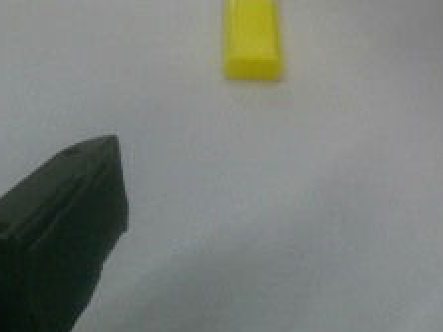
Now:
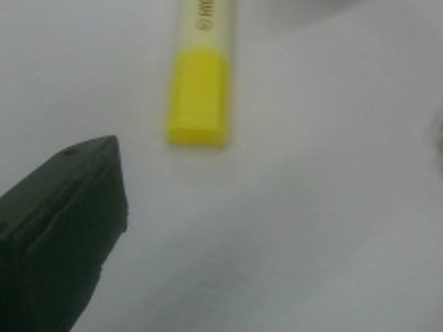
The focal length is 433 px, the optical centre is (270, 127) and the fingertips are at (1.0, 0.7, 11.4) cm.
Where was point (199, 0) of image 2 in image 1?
out of view
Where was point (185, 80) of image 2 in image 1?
[239, 19]
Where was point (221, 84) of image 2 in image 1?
[273, 22]
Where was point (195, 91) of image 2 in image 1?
[250, 28]
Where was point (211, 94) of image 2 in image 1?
[265, 29]
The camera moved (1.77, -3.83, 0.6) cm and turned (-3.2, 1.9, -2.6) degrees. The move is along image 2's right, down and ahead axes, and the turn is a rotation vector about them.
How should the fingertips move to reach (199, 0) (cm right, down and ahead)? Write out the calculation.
In image 1: out of view, so can't triangulate
Depth ≈ 20.6 cm
Right of the camera = (x - centre x) * depth / focal length = (199 - 270) * 20.6 / 433 = -3.4 cm
Down from the camera = (y - centre y) * depth / focal length = (0 - 127) * 20.6 / 433 = -6.0 cm
From the fingertips = (right, down, depth) - fingertips = (-3.4, -6.0, 20.6) - (1.0, 0.7, 11.4) = (-4.4, -6.7, 9.2) cm
Would the fingertips close on that exact spot? no
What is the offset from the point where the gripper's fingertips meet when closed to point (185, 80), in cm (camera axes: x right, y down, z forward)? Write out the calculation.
In image 1: (239, 19)
Lens distortion: small
With the camera's turn undone = (239, 19) rotated by (3.2, -1.9, 2.6) degrees = (230, -9)
Parallax in y = -9 - 80 = -89 px
Pixels from centre = -9 - 127 = -136 px
Depth = (focal length * move down - pixels from centre * move ahead) / parallax = (433 * (-3.83) - (-136) * 0.6) / (-89) = (-1658.39 - (-81.6)) / (-89) = -1576.79 / (-89) = 17.7 cm
Right of the camera = (x - centre x) * depth / focal length = (185 - 270) * 17.7 / 433 = -3.5 cm
Down from the camera = (y - centre y) * depth / focal length = (80 - 127) * 17.7 / 433 = -1.9 cm
From the fingertips = (right, down, depth) - fingertips = (-3.5, -1.9, 17.7) - (1.0, 0.7, 11.4) = (-4.5, -2.6, 6.3) cm
Would the fingertips close on that exact spot? no
